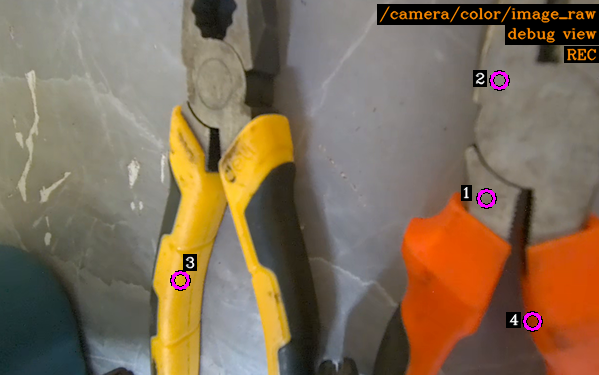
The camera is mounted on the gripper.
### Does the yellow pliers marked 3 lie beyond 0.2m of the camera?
nope

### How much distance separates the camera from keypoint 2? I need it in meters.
approx. 0.058m

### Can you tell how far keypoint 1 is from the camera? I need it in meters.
approx. 0.061m

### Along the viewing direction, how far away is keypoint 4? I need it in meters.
approx. 0.060m

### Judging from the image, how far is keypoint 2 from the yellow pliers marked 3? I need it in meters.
approx. 0.103m

